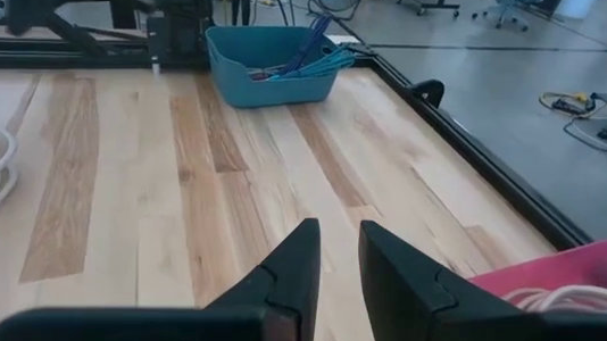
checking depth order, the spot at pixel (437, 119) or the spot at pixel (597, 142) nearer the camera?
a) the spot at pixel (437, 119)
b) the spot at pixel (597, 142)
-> a)
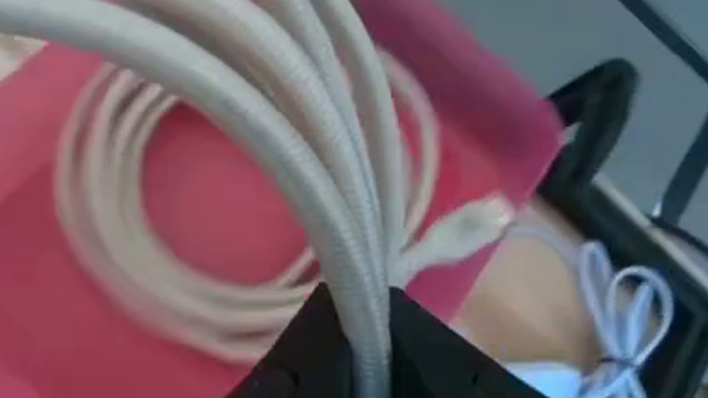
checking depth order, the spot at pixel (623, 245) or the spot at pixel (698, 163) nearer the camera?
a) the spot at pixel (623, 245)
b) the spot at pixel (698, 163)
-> a)
